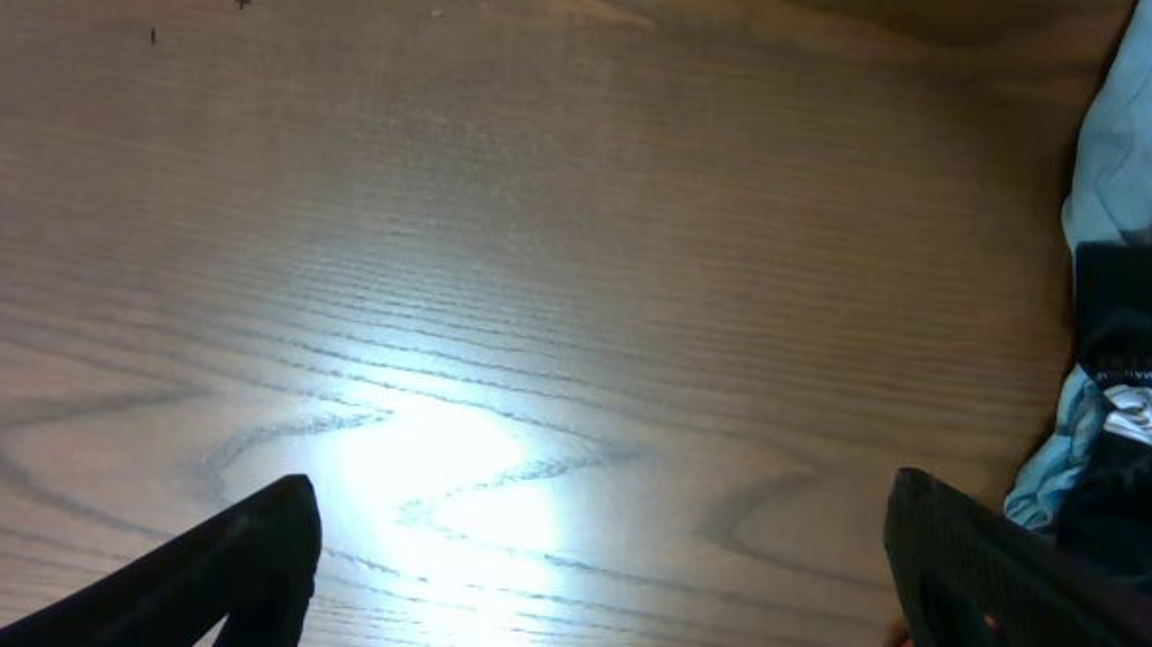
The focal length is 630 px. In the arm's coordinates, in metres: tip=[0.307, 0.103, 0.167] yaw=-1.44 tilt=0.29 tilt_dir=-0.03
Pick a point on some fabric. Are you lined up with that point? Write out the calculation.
Fabric: at (1143, 113)
Going straight down, the gripper lands at: (578, 317)
Error right in the picture ≈ 0.232 m
Error up in the picture ≈ 0.087 m
Picture right, in the arm's axes = (cos(yaw), sin(yaw)) = (cos(-1.44), sin(-1.44)) = (0.130, -0.991)
Picture up, in the arm's axes = (-sin(yaw), cos(yaw)) = (0.991, 0.130)
Move = error right * picture right + error up * picture up = 0.232 * (0.130, -0.991) + 0.087 * (0.991, 0.130) = (0.116, -0.219) m
Target = tip + move = (0.307, 0.103) + (0.116, -0.219) = (0.423, -0.116) m
Length of the move = sqrt(0.116^2 + (-0.219)^2) = 0.248 m
Lined up (within 0.02 m)? 0.248 >= 0.02, so no
